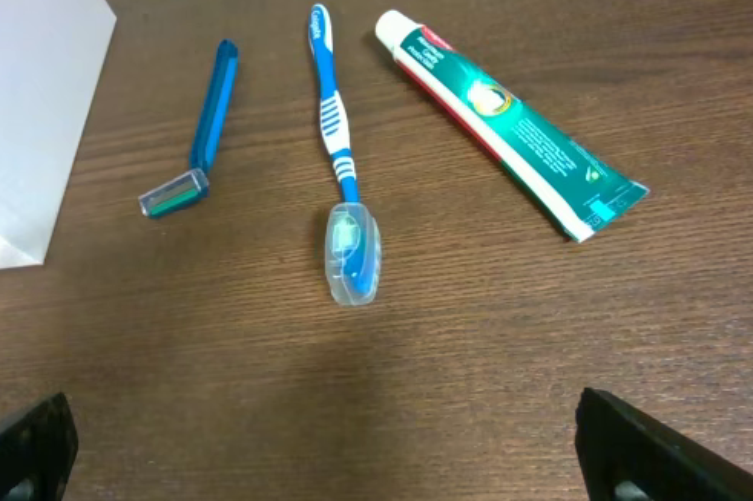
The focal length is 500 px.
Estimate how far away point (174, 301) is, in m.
0.217
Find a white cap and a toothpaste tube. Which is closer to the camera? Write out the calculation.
White cap: at (394, 26), depth: about 24.3 cm
Toothpaste tube: at (585, 193), depth: about 19.1 cm
Compare the depths: 19.1 < 24.3
Answer: toothpaste tube
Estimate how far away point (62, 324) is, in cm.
22.3
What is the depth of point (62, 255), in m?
0.243
